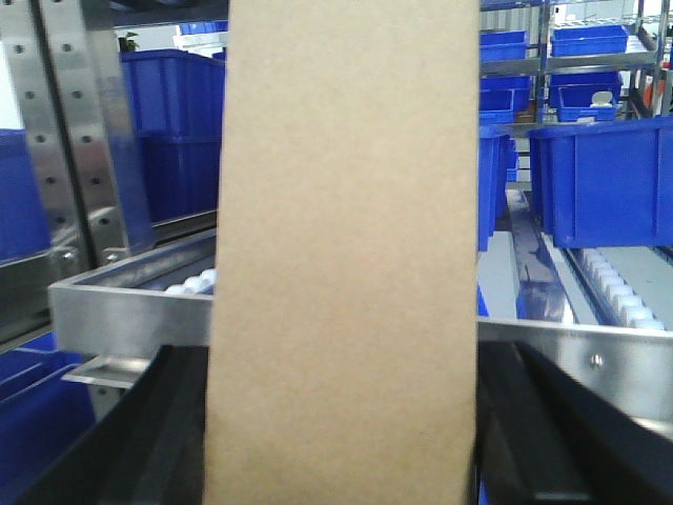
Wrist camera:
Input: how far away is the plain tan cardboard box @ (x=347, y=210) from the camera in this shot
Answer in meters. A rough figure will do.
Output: 0.09m
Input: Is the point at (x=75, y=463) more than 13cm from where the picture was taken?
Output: No
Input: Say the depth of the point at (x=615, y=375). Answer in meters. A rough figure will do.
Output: 0.41m
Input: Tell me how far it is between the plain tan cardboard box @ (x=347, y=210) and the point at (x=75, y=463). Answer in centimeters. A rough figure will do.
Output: 6cm
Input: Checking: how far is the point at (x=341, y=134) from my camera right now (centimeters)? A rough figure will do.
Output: 9cm
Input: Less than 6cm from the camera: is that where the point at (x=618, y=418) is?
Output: No
